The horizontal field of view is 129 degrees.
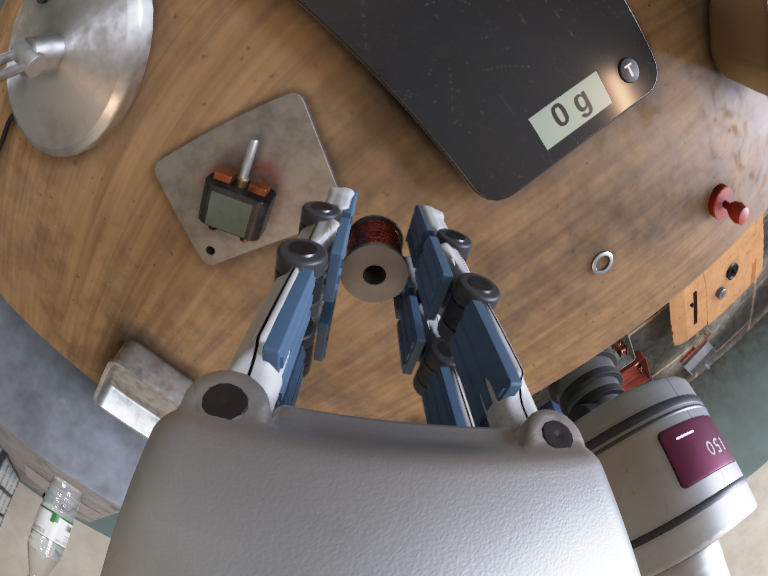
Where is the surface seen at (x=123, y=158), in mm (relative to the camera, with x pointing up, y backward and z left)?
(97, -190, 195)

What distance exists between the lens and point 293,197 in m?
0.212

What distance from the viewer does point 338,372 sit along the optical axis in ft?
1.032

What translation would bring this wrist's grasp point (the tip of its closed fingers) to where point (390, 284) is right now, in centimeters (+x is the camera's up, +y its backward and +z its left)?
(-1.0, 0.2, -0.6)

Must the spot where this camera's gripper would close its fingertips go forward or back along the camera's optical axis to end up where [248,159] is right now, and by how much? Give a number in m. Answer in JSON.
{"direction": "forward", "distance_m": 0.032}

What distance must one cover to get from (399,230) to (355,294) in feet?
0.134

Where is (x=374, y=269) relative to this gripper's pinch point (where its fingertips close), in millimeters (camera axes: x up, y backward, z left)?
(-3, -9, 1)

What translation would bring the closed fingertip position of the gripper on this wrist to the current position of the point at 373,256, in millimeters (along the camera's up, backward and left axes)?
(2, 10, 1)

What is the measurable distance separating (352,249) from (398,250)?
2.1 cm

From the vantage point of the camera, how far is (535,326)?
0.289 meters

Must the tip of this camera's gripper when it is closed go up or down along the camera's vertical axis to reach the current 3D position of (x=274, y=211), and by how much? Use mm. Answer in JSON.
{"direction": "up", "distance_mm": 40}

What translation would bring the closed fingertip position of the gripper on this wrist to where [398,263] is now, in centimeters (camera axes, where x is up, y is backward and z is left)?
(-0.1, 0.8, -1.0)

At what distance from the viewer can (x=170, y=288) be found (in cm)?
25.6

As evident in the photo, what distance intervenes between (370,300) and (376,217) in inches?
1.62

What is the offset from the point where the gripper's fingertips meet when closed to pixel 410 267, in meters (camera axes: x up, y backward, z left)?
(-0.002, -0.011, -0.016)

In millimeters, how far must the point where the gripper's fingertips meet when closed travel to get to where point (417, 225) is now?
24

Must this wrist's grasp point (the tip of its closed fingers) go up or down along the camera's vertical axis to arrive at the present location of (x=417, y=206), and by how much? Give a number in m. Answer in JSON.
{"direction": "up", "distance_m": 0.026}

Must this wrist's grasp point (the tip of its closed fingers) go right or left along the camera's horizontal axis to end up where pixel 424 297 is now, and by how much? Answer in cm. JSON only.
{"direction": "right", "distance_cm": 1.7}

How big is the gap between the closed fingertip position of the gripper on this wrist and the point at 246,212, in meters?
0.095

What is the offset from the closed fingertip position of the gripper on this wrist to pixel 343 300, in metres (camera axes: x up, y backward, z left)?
(-0.021, -0.118, 0.028)
